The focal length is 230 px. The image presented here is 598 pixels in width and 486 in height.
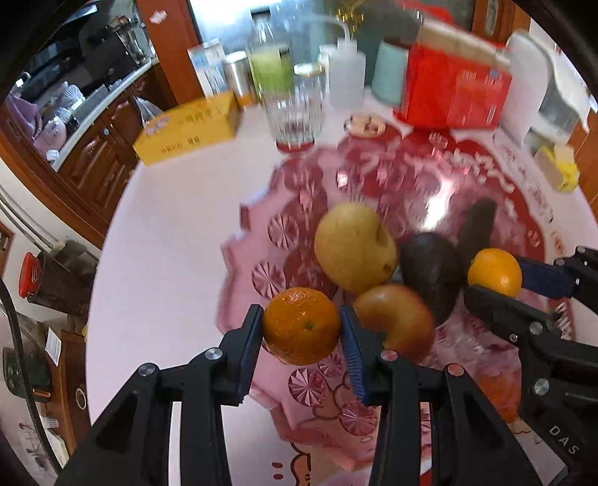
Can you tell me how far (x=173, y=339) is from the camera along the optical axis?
199 millimetres

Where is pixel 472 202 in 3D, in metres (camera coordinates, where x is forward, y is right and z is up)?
(0.177, 0.175, 0.052)

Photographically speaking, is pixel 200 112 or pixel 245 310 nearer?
pixel 245 310

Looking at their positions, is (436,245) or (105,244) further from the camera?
(105,244)

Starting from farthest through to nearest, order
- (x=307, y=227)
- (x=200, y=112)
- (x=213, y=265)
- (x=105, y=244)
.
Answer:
1. (x=200, y=112)
2. (x=105, y=244)
3. (x=213, y=265)
4. (x=307, y=227)

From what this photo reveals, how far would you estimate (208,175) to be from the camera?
292mm

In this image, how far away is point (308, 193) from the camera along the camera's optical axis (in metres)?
0.200

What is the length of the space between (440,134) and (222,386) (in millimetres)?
439

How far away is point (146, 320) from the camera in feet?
0.686

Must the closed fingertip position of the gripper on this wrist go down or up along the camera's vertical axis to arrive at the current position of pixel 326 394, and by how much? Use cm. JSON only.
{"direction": "down", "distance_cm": 6.1}

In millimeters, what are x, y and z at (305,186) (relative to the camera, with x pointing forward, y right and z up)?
(198, 7, 60)

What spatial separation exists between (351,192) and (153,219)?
25.7cm

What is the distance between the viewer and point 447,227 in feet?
0.651

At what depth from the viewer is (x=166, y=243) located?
9.85 inches

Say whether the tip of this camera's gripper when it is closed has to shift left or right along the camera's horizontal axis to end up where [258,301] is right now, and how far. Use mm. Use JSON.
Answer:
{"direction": "left", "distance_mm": 27}

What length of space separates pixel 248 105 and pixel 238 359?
1.414 feet

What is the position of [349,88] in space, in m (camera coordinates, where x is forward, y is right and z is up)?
(0.309, 0.088, 0.279)

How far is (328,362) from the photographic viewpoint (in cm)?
15.8

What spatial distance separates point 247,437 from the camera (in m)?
0.154

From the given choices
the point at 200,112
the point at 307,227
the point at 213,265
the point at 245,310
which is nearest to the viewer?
the point at 245,310

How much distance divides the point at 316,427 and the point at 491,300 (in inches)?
4.63

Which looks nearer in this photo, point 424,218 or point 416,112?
point 424,218

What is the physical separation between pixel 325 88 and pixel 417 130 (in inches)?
6.96

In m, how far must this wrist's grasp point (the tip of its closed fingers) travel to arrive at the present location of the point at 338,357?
0.064

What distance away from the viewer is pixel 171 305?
21.5 centimetres

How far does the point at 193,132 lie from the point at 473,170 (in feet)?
1.449

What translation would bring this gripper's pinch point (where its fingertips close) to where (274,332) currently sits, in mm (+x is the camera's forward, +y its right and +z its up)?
(-35, -10, 1)
